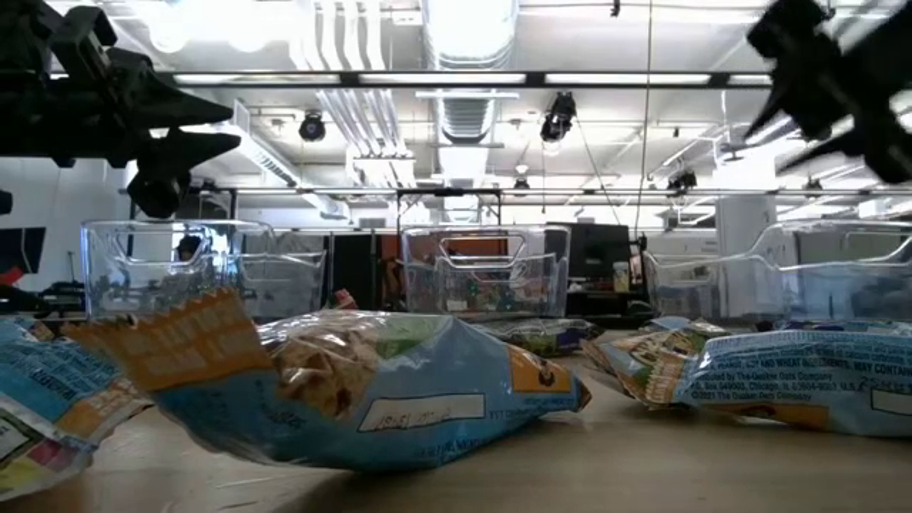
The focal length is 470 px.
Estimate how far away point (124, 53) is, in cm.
42.2
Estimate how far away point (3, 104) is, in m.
0.367
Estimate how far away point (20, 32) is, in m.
0.382
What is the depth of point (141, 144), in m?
0.413
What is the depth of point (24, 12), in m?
0.384
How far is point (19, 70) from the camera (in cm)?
38.8
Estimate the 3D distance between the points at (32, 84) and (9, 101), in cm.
4.5
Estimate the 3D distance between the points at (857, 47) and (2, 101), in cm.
67.3
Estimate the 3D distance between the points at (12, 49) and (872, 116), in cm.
68.3
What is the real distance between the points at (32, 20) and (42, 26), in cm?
0.7
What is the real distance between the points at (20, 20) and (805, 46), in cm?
63.3
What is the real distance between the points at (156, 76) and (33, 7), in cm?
9.4
